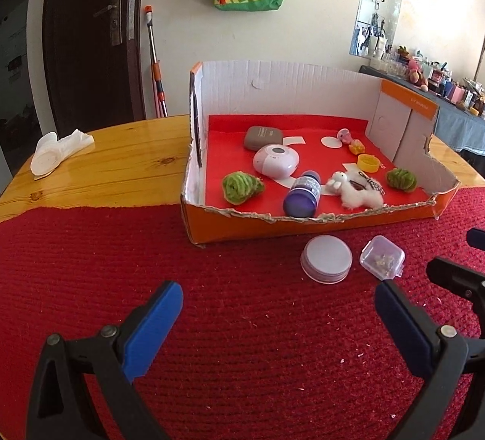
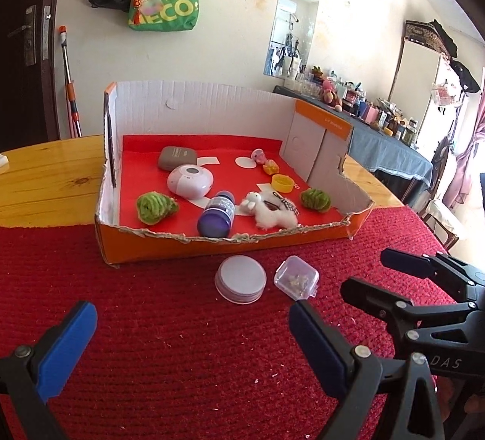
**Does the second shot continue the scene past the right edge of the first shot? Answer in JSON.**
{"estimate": "yes"}

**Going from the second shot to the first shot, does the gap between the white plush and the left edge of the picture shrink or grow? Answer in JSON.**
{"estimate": "grow"}

